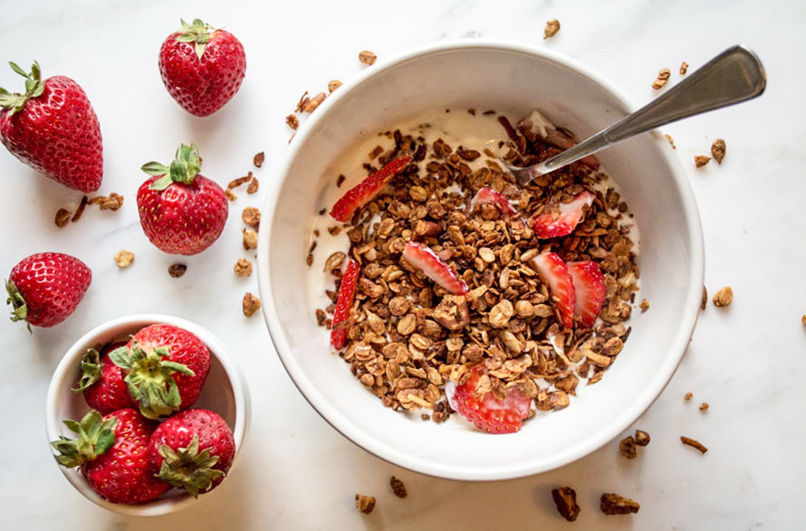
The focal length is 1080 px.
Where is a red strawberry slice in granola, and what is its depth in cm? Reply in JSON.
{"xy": [344, 304], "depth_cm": 42.5}
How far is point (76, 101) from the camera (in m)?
0.426
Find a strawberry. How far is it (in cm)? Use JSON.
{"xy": [113, 455], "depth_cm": 39.7}
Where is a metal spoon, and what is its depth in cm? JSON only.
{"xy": [670, 106], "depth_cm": 36.8}
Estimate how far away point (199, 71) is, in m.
0.423
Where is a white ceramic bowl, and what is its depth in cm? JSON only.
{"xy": [509, 97], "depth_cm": 42.5}
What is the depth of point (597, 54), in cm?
44.0
